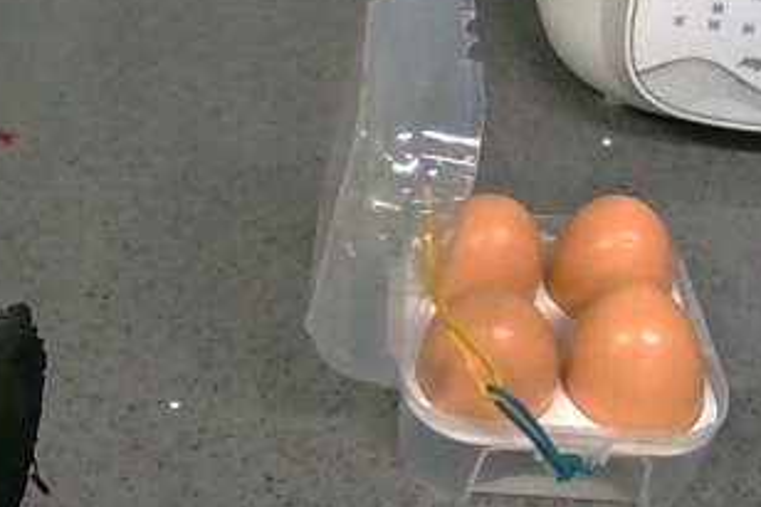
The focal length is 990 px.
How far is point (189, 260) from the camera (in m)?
0.393
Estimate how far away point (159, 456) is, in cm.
31.1
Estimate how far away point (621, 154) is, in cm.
48.0
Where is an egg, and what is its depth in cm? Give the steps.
Pixel: (638, 369)
Edges: (632, 429), (642, 286)
Span in pixels = sqrt((642 - 632)^2 + (429 - 286)^2) = 143 px
Real span ≈ 4.4 cm
Depth = focal length * real span / span in pixels = 990 * 4.4 / 143 = 30.5 cm
